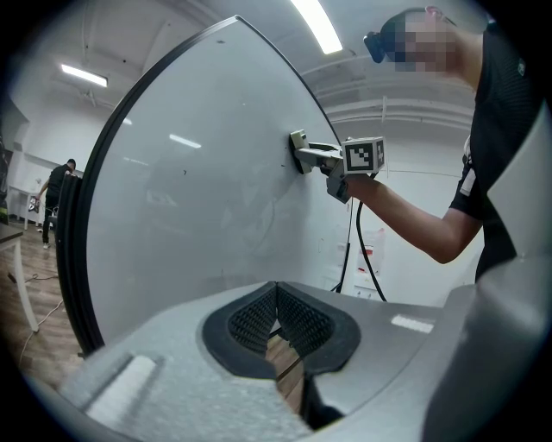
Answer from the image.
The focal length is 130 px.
The point at <160, 217> sits 136 mm from the camera.
Between the point at <334, 251> and the point at <192, 167>, the one more in the foreground is the point at <192, 167>.
A string stretched from the point at <160, 163> to the point at <367, 236> would measure 1609 mm.
The Euclidean distance from the point at <213, 281> to the point at <160, 217> measures 129 mm.
In this photo, of the point at <213, 281> and the point at <160, 163>, the one closer to the camera is the point at <160, 163>.
